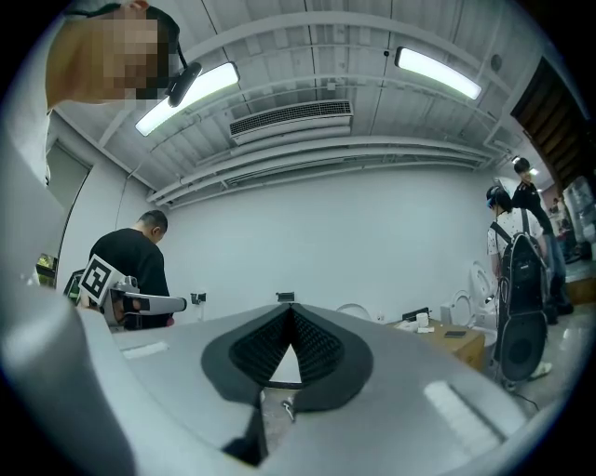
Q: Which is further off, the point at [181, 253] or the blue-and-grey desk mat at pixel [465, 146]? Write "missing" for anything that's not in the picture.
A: missing
Q: quick q: the white wall at pixel [372, 231] under 0.7 metres from the cam? (yes/no)
Write "missing" for anything that's not in the picture.
A: No
